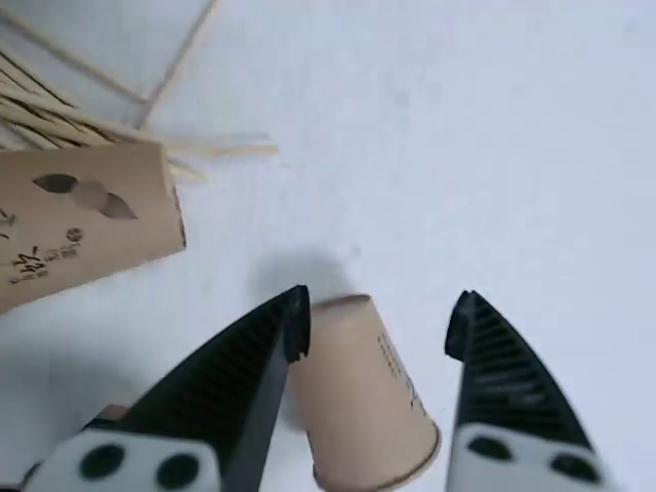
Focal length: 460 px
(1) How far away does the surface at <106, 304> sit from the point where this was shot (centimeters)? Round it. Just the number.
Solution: 25
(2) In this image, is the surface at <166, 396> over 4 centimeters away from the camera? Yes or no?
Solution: Yes.
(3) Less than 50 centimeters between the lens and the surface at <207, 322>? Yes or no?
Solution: Yes.
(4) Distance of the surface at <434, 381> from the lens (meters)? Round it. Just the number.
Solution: 0.29
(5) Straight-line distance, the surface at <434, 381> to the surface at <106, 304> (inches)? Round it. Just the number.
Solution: 8
